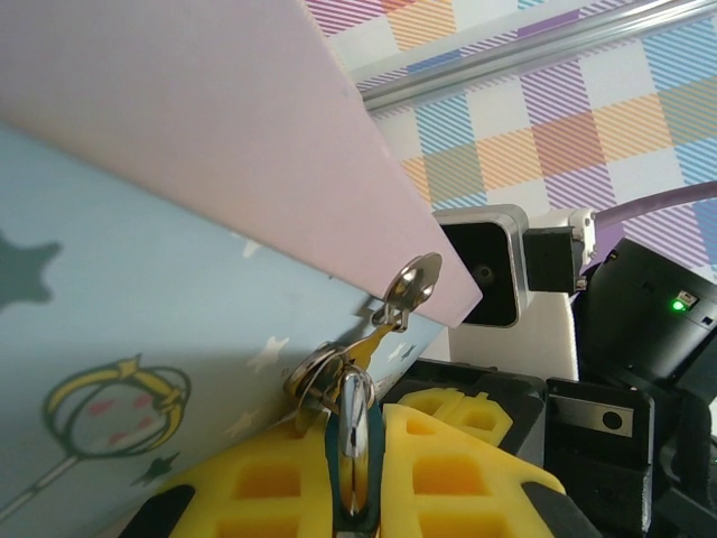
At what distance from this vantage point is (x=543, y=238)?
15.5cm

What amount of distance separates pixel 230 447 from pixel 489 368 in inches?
5.19

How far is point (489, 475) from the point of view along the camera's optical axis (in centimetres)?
6.5

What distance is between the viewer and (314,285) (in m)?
0.062

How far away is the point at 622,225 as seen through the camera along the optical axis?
24.86 inches

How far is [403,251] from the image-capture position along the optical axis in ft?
0.250

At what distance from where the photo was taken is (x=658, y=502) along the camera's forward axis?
19.3cm

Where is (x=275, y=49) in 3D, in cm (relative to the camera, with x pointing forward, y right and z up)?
(3.7, -0.7, 1.9)

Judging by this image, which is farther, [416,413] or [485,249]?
[485,249]

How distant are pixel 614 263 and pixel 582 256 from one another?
7.2cm

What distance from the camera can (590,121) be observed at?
2.193 ft

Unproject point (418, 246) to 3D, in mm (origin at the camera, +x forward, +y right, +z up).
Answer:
(81, 12, 4)

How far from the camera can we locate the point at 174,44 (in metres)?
0.032

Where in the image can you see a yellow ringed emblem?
[118,398]

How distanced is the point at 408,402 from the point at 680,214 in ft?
2.117

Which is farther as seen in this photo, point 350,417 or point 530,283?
point 530,283

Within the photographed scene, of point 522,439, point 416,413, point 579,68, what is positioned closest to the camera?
point 416,413

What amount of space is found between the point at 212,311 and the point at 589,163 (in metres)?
0.736

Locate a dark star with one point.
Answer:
(22, 275)

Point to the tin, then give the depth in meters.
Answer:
(134,336), 0.044 meters
